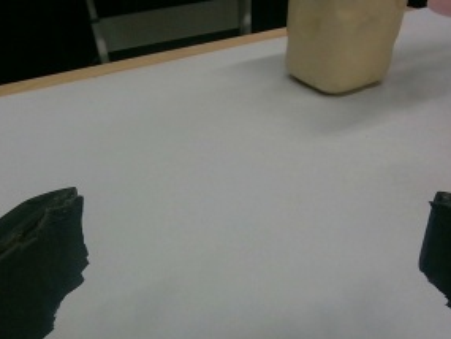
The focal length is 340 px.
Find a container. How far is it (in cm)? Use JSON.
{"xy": [339, 43], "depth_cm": 29.3}
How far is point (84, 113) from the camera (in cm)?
32.8
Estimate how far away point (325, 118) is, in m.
0.30
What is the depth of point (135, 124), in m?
0.30
